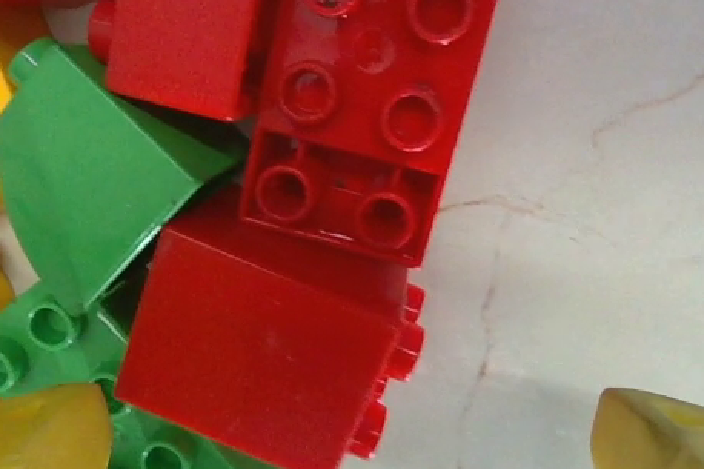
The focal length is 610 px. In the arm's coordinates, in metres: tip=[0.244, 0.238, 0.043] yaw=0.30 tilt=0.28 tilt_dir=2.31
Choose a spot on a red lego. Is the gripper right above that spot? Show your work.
Red lego: pixel (291, 331)
Going straight down, the gripper lands at: (353, 415)
Gap right in the image: about -0.009 m
Gap up in the image: about 0.014 m
Image right, in the arm's axes = (cos(yaw), sin(yaw)) = (cos(0.30), sin(0.30)) = (0.955, 0.296)
Image up, in the arm's axes = (-sin(yaw), cos(yaw)) = (-0.296, 0.955)
Move = gap right * image right + gap up * image up = -0.009 * (0.955, 0.296) + 0.014 * (-0.296, 0.955) = (-0.013, 0.011) m
Target = tip + move = (0.244, 0.238) + (-0.013, 0.011) = (0.231, 0.249) m
Distance to move = sqrt((-0.013)^2 + 0.011^2) = 0.017 m
Lined up (within 0.02 m)? 0.017 < 0.02, so yes
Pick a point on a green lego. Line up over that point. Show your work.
Green lego: pixel (96, 168)
Going straight down, the gripper lands at: (353, 415)
Gap right in the image: about -0.037 m
Gap up in the image: about 0.039 m
Image right, in the arm's axes = (cos(yaw), sin(yaw)) = (cos(0.30), sin(0.30)) = (0.955, 0.296)
Image up, in the arm's axes = (-sin(yaw), cos(yaw)) = (-0.296, 0.955)
Move = gap right * image right + gap up * image up = -0.037 * (0.955, 0.296) + 0.039 * (-0.296, 0.955) = (-0.047, 0.026) m
Target = tip + move = (0.244, 0.238) + (-0.047, 0.026) = (0.197, 0.264) m
Distance to move = sqrt((-0.047)^2 + 0.026^2) = 0.054 m
Lined up before the move (within 0.02 m)? 0.054 >= 0.02, so no
